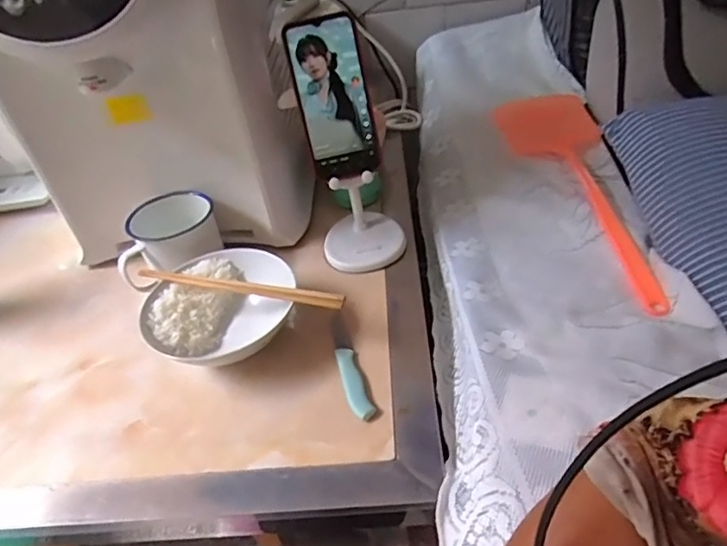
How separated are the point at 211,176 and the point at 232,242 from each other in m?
0.091

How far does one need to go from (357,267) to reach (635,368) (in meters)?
0.311

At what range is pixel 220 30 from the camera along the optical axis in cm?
51.2

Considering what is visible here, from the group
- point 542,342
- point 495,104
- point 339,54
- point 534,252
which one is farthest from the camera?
point 495,104

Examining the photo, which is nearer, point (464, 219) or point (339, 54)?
point (339, 54)

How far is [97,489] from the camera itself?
0.468 meters

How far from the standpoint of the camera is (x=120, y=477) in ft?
1.562

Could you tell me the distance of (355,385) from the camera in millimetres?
511

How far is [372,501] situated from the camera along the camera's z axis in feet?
1.411

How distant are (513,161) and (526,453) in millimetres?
465

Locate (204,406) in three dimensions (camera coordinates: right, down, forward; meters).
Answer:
(-0.152, 0.127, 0.520)

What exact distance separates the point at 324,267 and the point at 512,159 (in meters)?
0.318

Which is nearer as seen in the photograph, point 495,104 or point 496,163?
point 496,163

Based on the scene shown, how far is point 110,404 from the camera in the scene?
53.3 cm

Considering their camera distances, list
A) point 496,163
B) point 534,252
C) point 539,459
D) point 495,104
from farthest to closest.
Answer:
1. point 495,104
2. point 496,163
3. point 534,252
4. point 539,459

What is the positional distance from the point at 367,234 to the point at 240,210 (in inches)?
6.20

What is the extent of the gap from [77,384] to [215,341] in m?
0.147

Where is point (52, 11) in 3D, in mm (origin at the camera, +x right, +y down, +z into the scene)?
(-263, -221, 461)

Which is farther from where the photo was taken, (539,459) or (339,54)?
(339,54)

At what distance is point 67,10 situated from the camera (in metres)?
0.460

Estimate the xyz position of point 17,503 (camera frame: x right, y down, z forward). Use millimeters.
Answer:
(-298, 198, 470)

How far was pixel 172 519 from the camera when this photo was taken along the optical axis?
0.453m

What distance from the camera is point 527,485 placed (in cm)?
39.4
